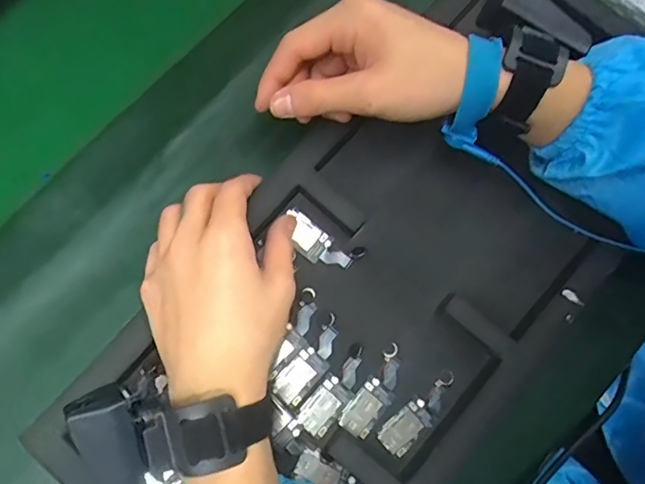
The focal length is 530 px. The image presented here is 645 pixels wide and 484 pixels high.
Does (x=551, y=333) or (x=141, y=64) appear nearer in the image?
(x=551, y=333)

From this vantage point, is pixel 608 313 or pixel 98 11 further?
pixel 98 11

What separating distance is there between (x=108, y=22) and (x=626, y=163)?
0.382m

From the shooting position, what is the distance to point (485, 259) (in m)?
0.404

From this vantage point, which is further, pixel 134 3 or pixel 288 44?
pixel 134 3

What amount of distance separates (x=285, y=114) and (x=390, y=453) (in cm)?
23.1

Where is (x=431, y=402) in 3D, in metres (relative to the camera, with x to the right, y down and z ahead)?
(0.074, 0.110, 0.360)

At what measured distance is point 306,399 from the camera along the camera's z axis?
1.169 ft

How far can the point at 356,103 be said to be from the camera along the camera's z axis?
30.1 centimetres

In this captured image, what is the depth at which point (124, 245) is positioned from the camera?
0.365m

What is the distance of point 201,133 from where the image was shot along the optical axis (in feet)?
1.294

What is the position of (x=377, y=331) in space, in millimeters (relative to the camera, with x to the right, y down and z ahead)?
(39, 63, 371)

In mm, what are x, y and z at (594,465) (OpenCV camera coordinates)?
(227, 187, 439)

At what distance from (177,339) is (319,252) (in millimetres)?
121

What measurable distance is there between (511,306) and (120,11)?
38.3cm

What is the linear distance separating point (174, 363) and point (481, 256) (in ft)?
0.787

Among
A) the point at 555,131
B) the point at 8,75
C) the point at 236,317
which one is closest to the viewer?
the point at 236,317

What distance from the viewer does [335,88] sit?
30.2 centimetres

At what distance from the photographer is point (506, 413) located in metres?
0.360

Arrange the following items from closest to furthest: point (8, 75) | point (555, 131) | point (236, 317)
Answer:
point (236, 317), point (555, 131), point (8, 75)

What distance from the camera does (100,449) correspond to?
266 mm

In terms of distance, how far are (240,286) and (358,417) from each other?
13.0cm

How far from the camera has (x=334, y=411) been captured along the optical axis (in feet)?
1.160
